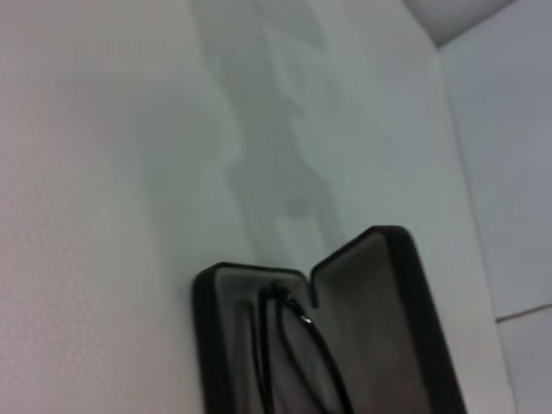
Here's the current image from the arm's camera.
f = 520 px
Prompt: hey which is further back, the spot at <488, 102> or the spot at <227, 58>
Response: the spot at <488, 102>

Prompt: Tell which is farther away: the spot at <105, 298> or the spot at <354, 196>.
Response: the spot at <354, 196>

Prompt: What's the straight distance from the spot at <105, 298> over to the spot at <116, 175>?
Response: about 0.051 metres

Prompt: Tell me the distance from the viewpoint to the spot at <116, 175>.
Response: about 0.213 metres

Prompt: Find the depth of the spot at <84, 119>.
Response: about 0.209 metres

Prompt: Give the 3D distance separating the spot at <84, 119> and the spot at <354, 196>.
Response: about 0.192 metres

